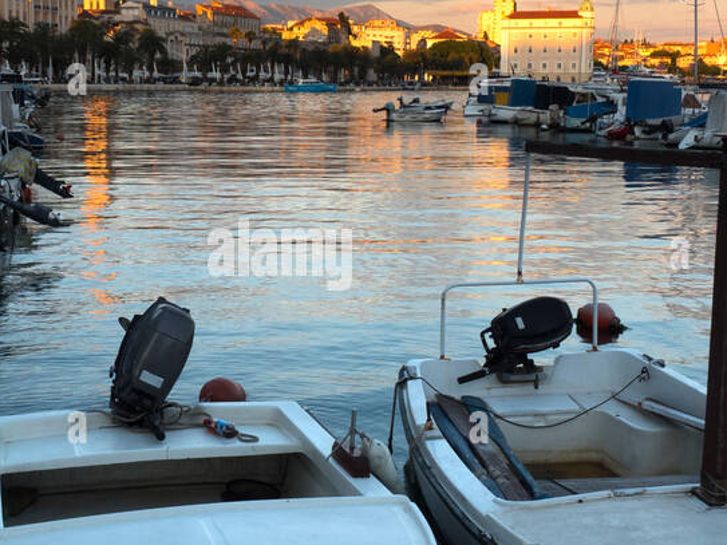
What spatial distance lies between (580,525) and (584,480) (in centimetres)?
222

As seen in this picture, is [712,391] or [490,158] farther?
[490,158]

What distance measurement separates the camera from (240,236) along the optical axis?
2814 centimetres

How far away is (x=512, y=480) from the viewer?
29.7 ft

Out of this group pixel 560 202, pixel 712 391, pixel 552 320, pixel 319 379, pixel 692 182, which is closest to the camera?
pixel 712 391

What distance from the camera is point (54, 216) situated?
94.7 ft

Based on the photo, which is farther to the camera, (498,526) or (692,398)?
(692,398)

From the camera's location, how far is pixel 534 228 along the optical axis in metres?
33.0

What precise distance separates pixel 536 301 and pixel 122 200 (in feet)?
85.8

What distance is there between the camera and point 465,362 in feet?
36.1

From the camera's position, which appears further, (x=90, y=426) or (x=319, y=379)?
(x=319, y=379)

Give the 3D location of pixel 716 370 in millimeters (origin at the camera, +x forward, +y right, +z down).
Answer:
(7410, 2112, 591)

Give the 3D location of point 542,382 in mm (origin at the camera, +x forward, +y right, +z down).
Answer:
(10763, 1571, 972)

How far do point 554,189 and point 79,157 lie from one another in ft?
67.8

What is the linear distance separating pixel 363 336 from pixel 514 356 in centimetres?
730

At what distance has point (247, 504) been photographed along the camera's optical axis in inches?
284

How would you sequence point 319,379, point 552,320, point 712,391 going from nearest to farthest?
point 712,391, point 552,320, point 319,379

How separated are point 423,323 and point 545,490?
9.87 m

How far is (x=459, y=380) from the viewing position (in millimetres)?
10642

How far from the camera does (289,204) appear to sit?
1420 inches

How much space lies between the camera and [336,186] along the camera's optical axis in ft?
137

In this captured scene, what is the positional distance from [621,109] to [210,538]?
71.7m

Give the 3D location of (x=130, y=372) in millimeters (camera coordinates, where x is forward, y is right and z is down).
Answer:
(8571, -1672, 721)
